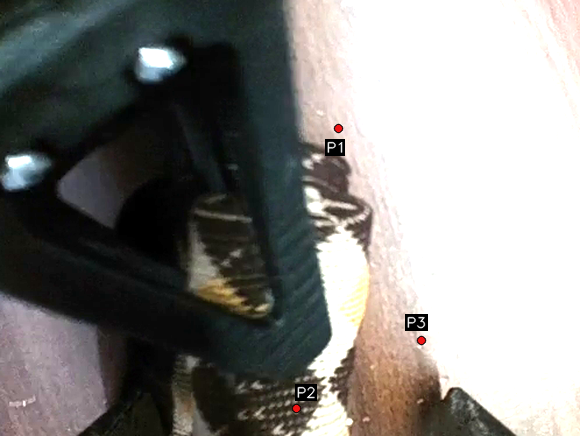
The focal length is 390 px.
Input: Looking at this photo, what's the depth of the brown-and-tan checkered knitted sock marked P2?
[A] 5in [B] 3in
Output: [B] 3in
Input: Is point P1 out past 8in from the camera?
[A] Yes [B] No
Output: [B] No
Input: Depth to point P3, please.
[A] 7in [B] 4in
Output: [B] 4in
